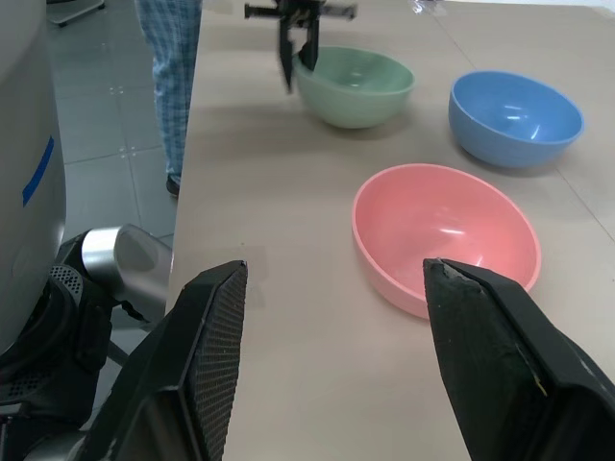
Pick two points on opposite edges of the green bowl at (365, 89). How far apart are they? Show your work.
Real size ~ 11.2 cm
Opposite edges: (297, 83), (409, 93)
Size in pixels = sqrt((409 - 297)**2 + (93 - 83)**2) = 112 px
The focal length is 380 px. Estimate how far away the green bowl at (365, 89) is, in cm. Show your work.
Depth = focal length * real size / size in pixels = 380 * 11.2 / 112 = 38.0 cm
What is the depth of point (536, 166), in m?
0.398
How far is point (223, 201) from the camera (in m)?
0.338
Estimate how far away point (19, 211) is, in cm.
19.0
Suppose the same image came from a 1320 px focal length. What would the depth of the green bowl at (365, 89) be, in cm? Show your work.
Depth = focal length * real size / size in pixels = 1320 * 11.2 / 112 = 132.0 cm
